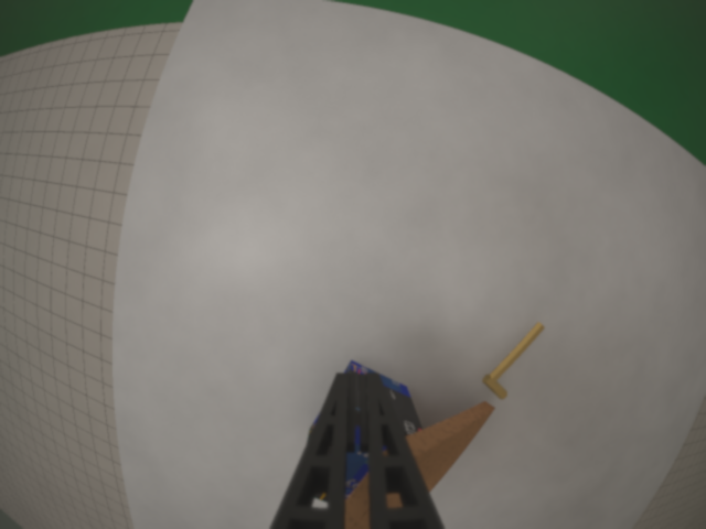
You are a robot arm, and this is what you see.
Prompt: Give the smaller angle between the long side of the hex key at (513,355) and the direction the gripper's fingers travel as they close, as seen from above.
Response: 46 degrees.

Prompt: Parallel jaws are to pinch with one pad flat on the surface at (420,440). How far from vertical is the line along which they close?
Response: 90 degrees.

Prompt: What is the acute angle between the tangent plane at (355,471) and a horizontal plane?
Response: 0 degrees.

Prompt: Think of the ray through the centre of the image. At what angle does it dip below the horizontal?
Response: 85 degrees.

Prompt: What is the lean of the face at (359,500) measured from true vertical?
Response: 48 degrees.

